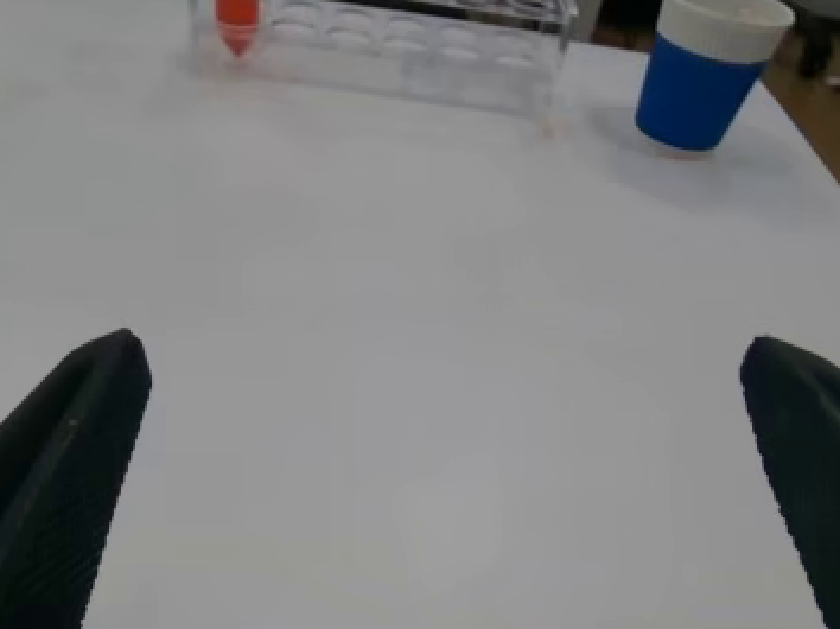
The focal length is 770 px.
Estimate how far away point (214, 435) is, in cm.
28.5
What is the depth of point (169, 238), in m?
0.369
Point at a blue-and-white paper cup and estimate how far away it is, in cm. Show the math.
Position in the image: (722, 24)
Edge pixels: (654, 54), (756, 78)
Size in the image = √((756 - 654)² + (78 - 54)²) = 105 px
Physical size ≈ 6.1 cm
Distance = focal length · physical size / size in the image = 770 · 6.1 / 105 = 44.7 cm
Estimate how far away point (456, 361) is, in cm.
33.2
